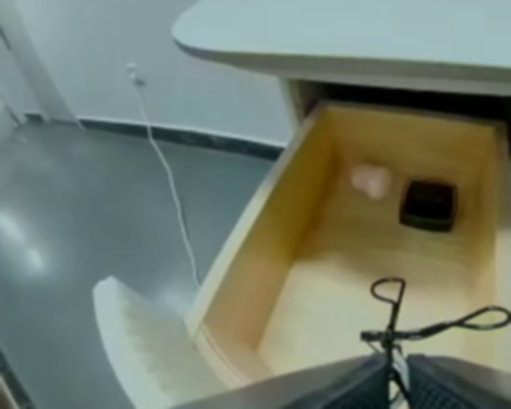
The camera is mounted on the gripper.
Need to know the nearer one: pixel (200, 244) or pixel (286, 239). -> pixel (286, 239)
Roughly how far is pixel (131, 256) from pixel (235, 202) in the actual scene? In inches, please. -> 20.1
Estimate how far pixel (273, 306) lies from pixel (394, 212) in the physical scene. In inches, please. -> 6.9
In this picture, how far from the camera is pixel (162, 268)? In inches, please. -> 47.7
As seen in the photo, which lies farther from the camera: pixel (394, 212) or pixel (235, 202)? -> pixel (235, 202)
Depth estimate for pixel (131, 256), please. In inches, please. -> 51.9
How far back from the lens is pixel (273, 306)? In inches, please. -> 11.8
